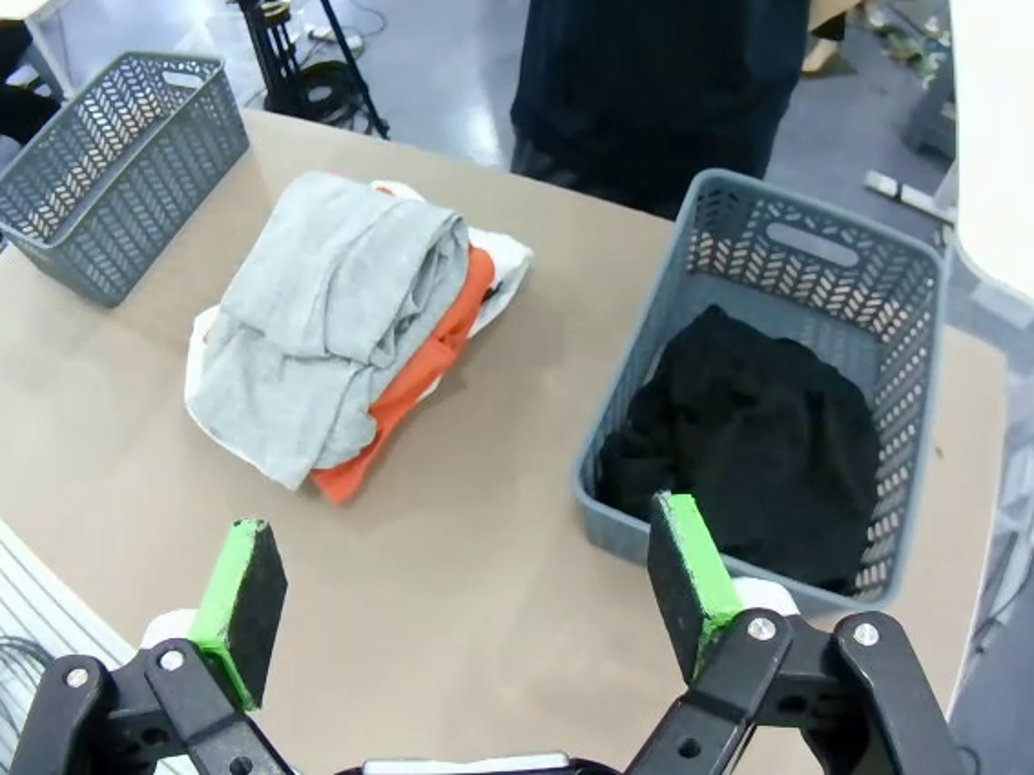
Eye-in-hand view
Roughly how long would you say the light grey soft garment at (351, 278) is, in m? 0.240 meters
Depth comparison between the grey basket at (99, 219) and the black garment at (746, 423): which is farther? The grey basket
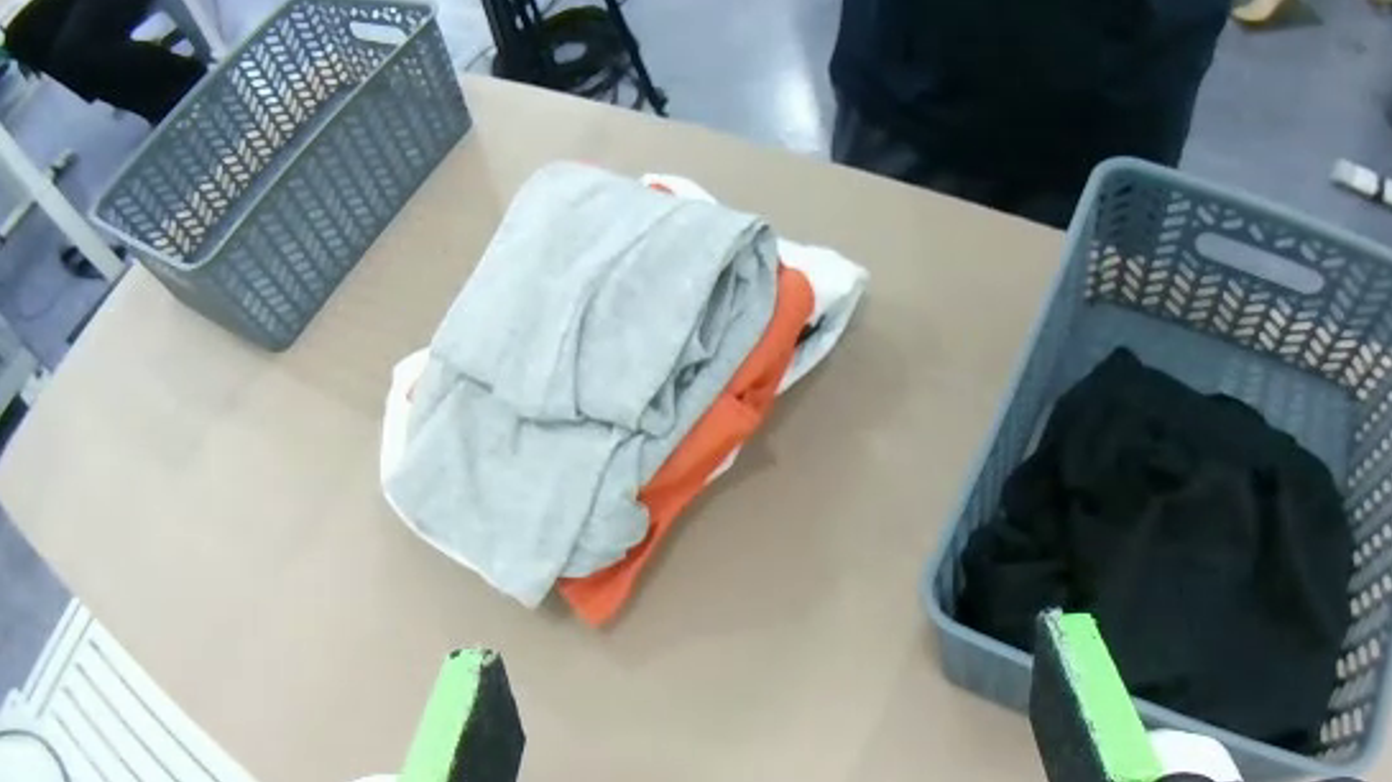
Depth comparison between the black garment at (1163, 514) and the grey basket at (266, 241): which is farther? The grey basket
